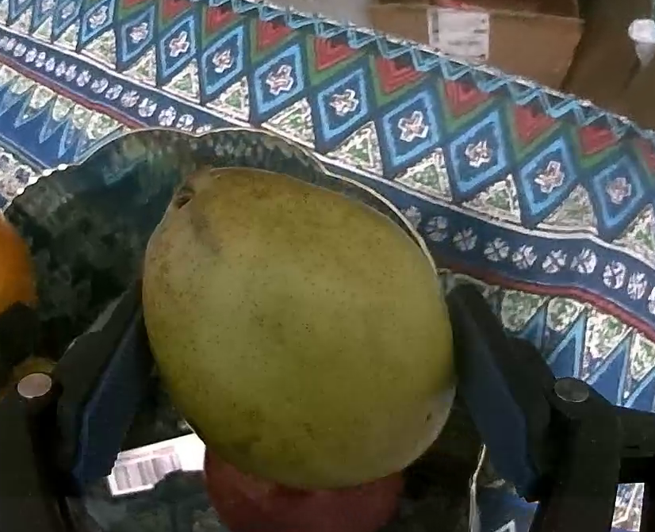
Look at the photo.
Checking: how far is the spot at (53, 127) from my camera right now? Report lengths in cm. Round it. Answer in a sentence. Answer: The range from the camera to the spot at (53, 127) is 26 cm.
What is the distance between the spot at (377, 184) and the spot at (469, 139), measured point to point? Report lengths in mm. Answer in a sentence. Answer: Taking depth into account, the spot at (377, 184) and the spot at (469, 139) are 48 mm apart.
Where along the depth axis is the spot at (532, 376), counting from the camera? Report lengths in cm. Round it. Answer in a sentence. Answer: The range from the camera to the spot at (532, 376) is 8 cm.
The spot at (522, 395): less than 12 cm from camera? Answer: yep
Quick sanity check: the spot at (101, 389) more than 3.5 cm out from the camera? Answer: yep
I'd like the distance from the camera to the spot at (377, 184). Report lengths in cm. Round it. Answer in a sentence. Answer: Seen from the camera, the spot at (377, 184) lies at a depth of 22 cm.
